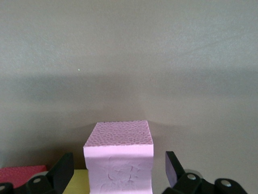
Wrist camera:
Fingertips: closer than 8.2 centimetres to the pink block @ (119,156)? yes
